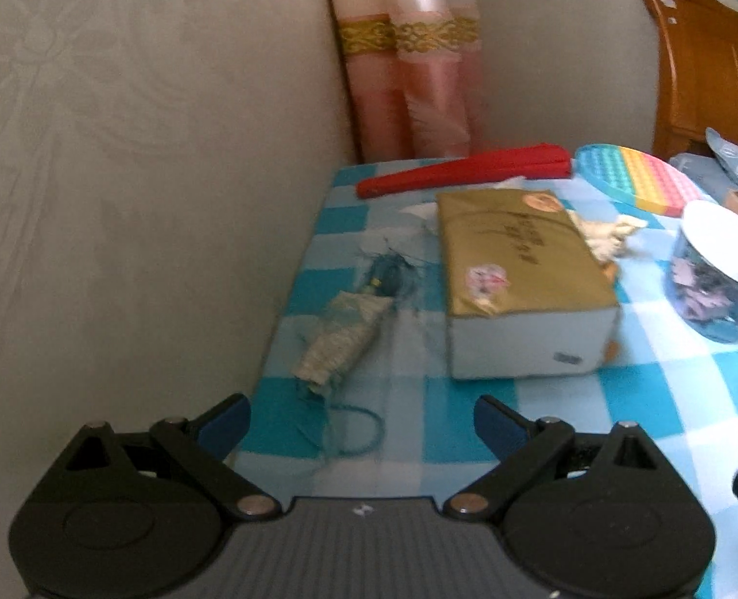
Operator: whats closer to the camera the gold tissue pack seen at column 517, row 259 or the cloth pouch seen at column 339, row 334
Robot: the gold tissue pack
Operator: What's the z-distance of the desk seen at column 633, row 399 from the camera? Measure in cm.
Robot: approx. 16.6 cm
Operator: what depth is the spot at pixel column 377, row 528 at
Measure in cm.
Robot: approx. 5.0 cm
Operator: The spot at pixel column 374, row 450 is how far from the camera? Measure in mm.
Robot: approx. 177 mm
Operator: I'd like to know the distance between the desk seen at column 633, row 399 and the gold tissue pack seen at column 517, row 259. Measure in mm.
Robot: approx. 112 mm
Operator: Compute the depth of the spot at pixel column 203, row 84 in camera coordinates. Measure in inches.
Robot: approx. 6.4 in
